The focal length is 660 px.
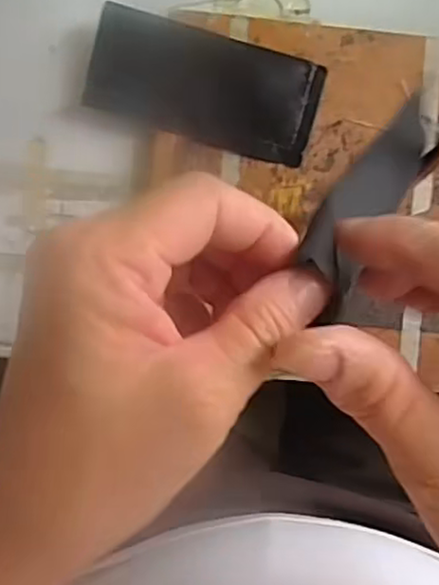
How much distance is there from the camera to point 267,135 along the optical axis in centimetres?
33.4

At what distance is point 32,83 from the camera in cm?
34.6

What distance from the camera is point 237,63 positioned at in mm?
333

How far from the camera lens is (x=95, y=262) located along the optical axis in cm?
15.0

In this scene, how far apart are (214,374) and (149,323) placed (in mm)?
20

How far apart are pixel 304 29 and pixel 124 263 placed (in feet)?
0.783

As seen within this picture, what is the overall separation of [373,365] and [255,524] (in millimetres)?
206

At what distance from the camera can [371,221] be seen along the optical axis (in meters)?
0.175

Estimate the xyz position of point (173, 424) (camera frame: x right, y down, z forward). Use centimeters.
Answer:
(-1.0, 3.0, 15.1)

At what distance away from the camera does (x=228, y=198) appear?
0.549 feet

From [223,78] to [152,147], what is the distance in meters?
0.050

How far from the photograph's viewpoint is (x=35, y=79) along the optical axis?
0.347 meters

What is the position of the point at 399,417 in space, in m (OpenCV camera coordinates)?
(0.044, 0.030, 0.160)

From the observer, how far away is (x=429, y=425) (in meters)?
0.160

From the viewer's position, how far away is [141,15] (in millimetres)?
333

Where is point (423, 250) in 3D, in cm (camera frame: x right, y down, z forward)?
(5.1, -1.0, 16.4)
